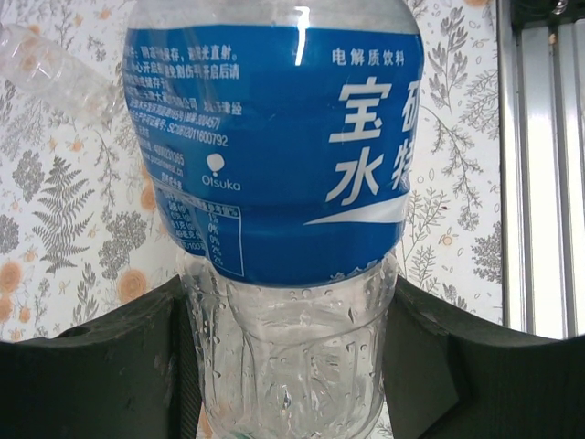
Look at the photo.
estimated 3D distance, the spot at pixel 578,196 to the spot at pixel 31,166 (cm) = 63.3
the spot at pixel 477,291 distance to camera (cm) = 31.3
farther from camera (the spot at pixel 564,206 vs the spot at pixel 31,166) = spot at pixel 31,166
range to the spot at pixel 149,248 (cm) = 41.3
proximity winner the spot at pixel 21,234 vs the spot at pixel 505,204 = spot at pixel 505,204
estimated 3D distance, the spot at pixel 21,234 to the spot at pixel 505,204 (cm) = 57.3
